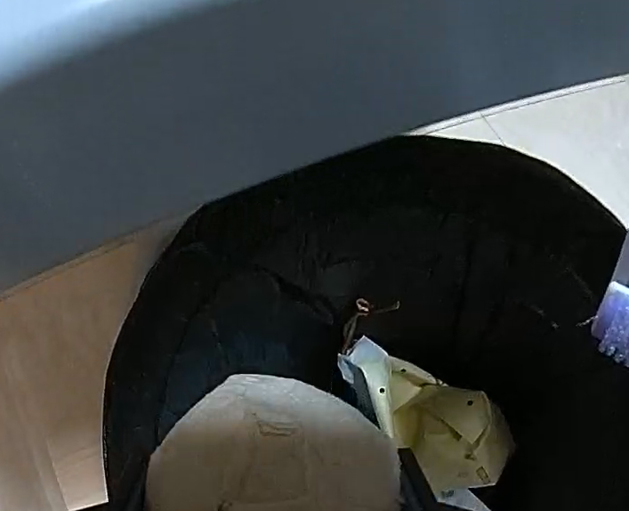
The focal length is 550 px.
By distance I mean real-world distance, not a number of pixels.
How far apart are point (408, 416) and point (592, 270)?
0.15m

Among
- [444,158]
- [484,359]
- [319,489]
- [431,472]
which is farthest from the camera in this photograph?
[484,359]

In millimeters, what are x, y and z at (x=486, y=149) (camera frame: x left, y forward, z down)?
(-74, 226, -47)

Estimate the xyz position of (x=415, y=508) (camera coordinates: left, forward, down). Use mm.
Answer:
(-19, 91, 46)

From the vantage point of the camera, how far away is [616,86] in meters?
1.14

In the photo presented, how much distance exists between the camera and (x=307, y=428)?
4.12 inches

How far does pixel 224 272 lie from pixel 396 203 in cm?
8.9

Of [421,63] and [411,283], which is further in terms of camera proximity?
[411,283]

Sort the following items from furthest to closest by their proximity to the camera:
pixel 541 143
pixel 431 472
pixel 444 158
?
pixel 541 143, pixel 431 472, pixel 444 158

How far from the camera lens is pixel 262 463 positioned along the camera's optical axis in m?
0.10

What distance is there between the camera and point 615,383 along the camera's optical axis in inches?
9.07

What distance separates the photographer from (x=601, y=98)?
1109 mm

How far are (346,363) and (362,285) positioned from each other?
0.180 feet

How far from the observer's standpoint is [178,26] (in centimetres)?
4.9

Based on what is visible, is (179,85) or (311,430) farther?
(311,430)

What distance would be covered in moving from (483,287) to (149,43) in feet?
0.87

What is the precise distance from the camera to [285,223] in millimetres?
253

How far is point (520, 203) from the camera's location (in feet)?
0.78

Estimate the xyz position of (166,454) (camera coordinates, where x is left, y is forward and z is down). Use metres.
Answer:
(0.029, 0.098, 0.038)

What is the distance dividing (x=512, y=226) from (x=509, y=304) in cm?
5.4

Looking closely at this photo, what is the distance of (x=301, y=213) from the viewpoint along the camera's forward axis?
257 millimetres

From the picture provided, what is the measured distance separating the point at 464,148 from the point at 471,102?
154 millimetres

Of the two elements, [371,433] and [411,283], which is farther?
[411,283]
